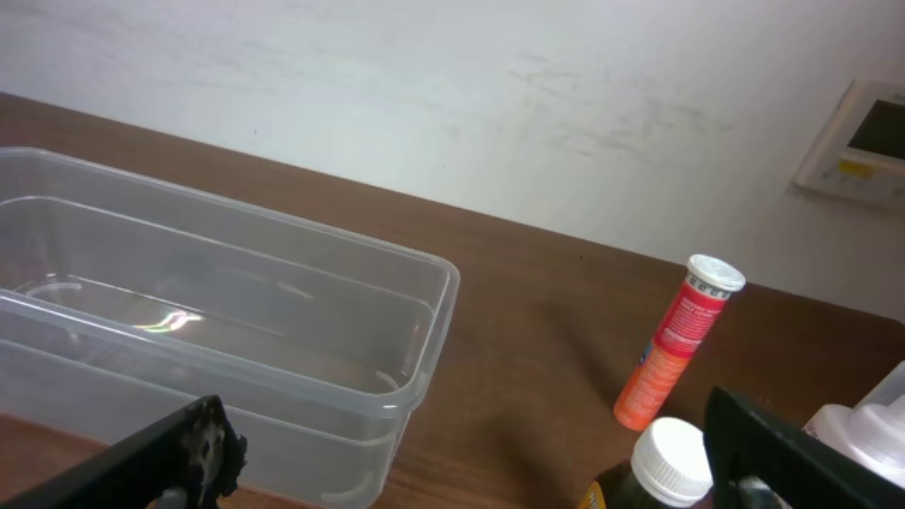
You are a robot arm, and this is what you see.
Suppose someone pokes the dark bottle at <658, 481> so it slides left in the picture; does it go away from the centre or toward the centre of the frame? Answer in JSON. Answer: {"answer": "toward the centre"}
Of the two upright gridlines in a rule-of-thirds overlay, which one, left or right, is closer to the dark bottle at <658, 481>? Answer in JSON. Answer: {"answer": "right"}
